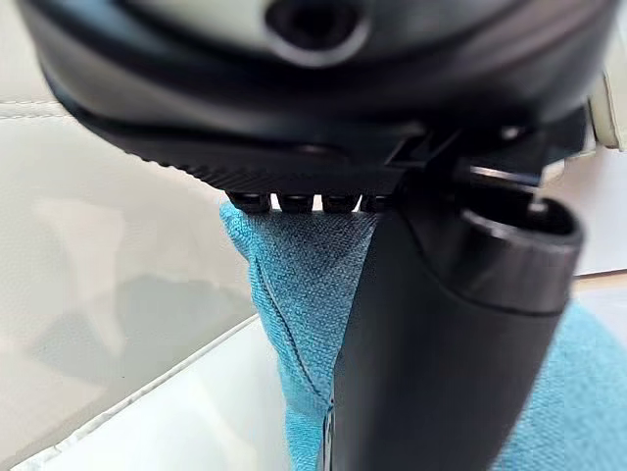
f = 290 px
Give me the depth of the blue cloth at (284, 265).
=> It's 10.9 centimetres away.
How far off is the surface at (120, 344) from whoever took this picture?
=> The surface at (120, 344) sits about 17.0 centimetres away.
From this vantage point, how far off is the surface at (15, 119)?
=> I'd say 15.1 centimetres.
